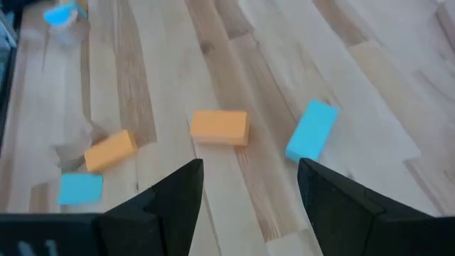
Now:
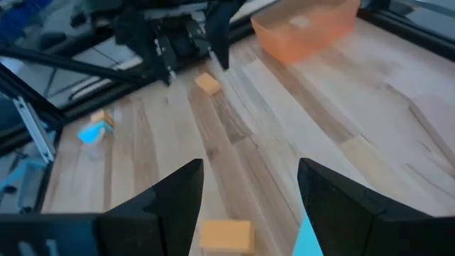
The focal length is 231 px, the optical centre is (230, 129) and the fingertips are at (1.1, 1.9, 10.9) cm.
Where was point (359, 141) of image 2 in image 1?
[372, 45]
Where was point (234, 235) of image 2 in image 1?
[229, 125]
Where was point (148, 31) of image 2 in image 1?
out of view
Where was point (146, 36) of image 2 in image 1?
out of view
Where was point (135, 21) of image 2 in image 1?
out of view
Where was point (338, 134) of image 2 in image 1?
[350, 37]
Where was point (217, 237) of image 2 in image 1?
[209, 127]
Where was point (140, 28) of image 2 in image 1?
out of view
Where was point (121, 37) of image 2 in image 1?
out of view
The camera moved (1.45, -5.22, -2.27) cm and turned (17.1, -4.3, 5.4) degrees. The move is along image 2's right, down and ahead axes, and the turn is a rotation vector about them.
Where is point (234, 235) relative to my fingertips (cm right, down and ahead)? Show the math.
In image 1: (229, 125)
Lens distortion: small
Corrected for the turn = (229, 125) rotated by (-17.1, 4.3, -5.4) degrees = (250, 195)
Parallax in y = 195 - 235 = -40 px
Pixels from centre = 195 - 129 = 66 px
Depth = (focal length * move down - pixels from centre * move ahead) / parallax = (231 * (-5.22) - 66 * (-2.27)) / (-40) = (-1205.82 - (-149.82)) / (-40) = -1056 / (-40) = 26.4 cm
Right of the camera: about 0.6 cm
Down from the camera: about 12.1 cm
Offset = (right, down, depth) - fingertips = (0.6, 12.1, 26.4) - (1.1, 1.9, 10.9) = (-0.5, 10.2, 15.5) cm
Would closing now pinch that exact spot? no
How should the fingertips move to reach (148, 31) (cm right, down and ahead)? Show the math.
In image 1: out of view, so can't triangulate
Depth by eye: about 24.1 cm
Right of the camera: about -8.5 cm
Down from the camera: about -10.4 cm
Offset = (right, down, depth) - fingertips = (-8.5, -10.4, 24.1) - (1.1, 1.9, 10.9) = (-9.6, -12.3, 13.2) cm
Would closing now pinch that exact spot? no
